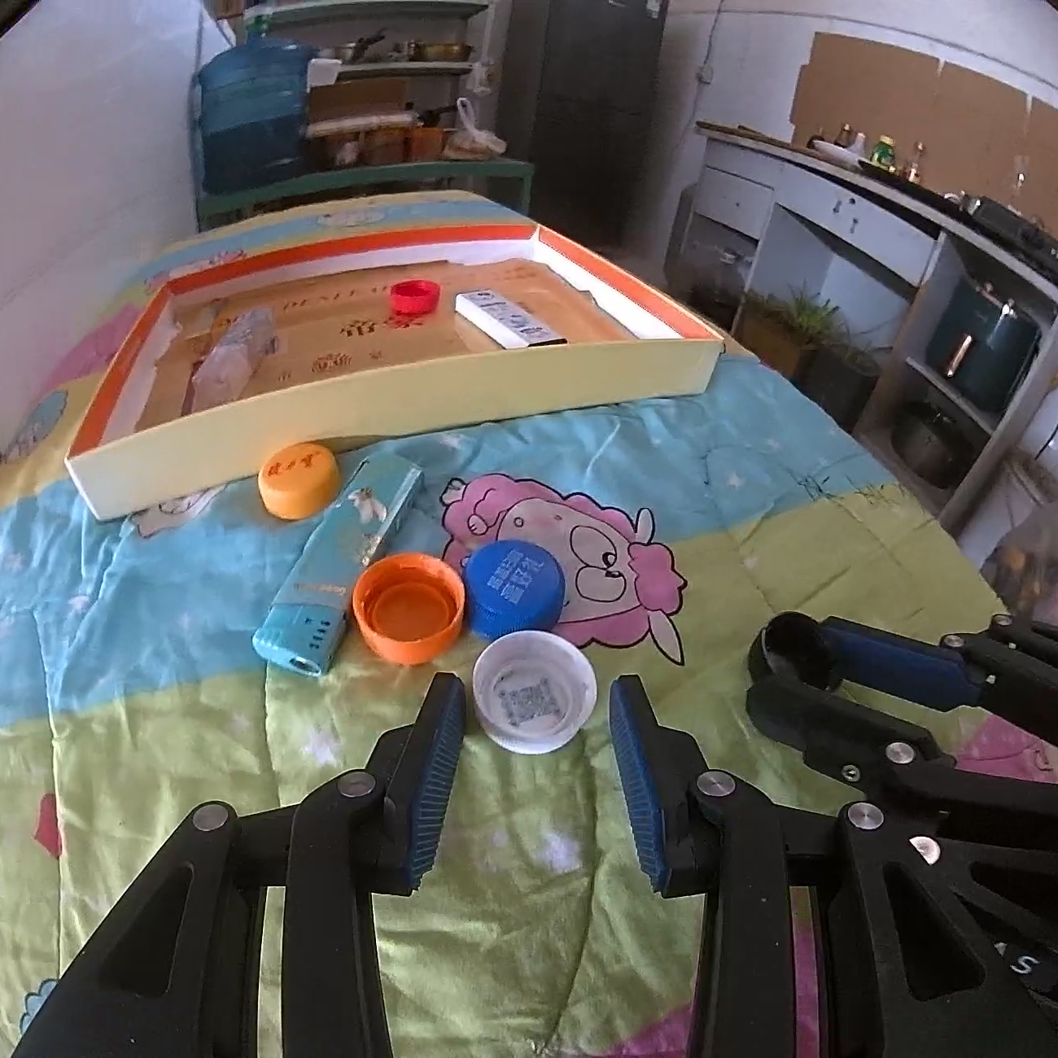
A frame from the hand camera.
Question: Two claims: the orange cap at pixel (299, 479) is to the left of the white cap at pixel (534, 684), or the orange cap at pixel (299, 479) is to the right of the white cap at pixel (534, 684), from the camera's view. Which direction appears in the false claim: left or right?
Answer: right

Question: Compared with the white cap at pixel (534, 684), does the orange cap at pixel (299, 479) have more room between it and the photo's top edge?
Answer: no

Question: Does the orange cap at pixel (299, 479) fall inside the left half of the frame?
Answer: yes

